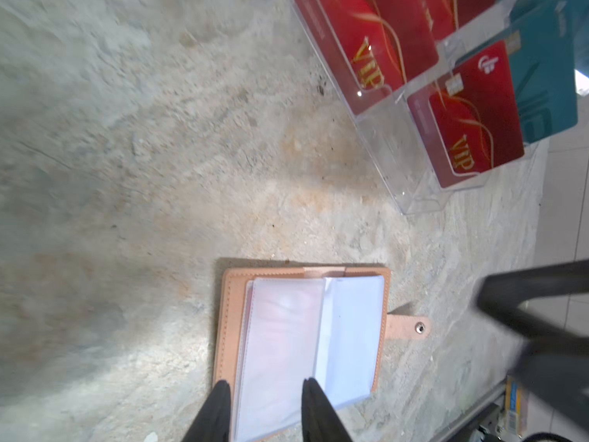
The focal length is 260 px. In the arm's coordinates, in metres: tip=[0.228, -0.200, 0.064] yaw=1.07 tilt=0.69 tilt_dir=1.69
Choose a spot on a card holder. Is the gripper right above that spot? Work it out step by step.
Card holder: pixel (230, 326)
Where the gripper would land: (201, 334)
Gap right in the image ≈ 0.013 m
Gap up in the image ≈ 0.004 m
Image right, in the arm's axes = (cos(yaw), sin(yaw)) = (cos(1.07), sin(1.07)) = (0.480, 0.877)
Image up, in the arm's axes = (-sin(yaw), cos(yaw)) = (-0.877, 0.480)
Move = gap right × image right + gap up × image up = 0.013 × (0.480, 0.877) + 0.004 × (-0.877, 0.480) = (0.003, 0.013) m
Goal = tip + move = (0.228, -0.200) + (0.003, 0.013) = (0.231, -0.187) m
Length of the move = √(0.003² + 0.013²) = 0.013 m
Lined up (within 0.02 m)? 0.013 < 0.02, so yes
